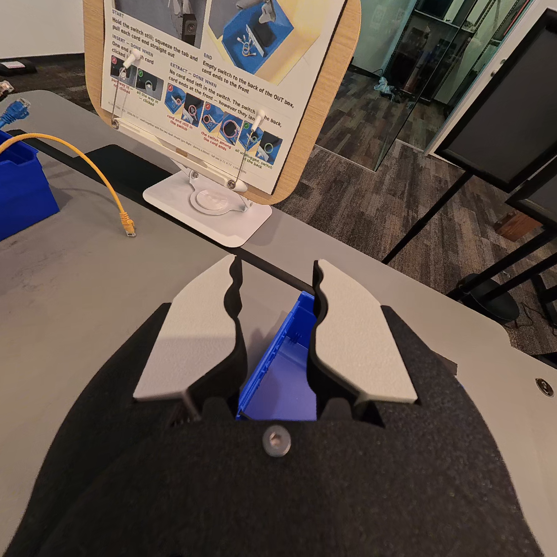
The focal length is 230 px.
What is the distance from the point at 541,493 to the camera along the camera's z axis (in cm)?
31.8

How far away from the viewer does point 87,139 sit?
514 millimetres

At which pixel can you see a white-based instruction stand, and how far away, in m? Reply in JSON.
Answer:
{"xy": [211, 207], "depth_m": 0.469}

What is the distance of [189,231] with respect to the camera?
433 millimetres

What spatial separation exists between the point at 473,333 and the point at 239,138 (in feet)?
1.791

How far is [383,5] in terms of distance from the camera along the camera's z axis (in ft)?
15.244

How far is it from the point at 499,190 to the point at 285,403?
13.722 feet

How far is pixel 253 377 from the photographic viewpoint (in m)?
0.213

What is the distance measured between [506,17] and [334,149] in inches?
93.18

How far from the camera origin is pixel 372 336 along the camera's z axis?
0.078 m

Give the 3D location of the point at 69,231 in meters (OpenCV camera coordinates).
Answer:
(-0.334, -0.076, 0.373)

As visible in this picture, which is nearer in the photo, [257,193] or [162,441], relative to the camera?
[162,441]

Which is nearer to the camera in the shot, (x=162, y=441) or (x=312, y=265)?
(x=162, y=441)

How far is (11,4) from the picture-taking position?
186.4 centimetres

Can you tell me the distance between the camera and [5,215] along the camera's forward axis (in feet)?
1.044

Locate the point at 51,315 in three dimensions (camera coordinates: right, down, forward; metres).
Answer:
(-0.288, 0.047, 0.297)

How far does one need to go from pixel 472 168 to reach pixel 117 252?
0.958 metres

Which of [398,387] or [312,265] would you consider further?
[312,265]
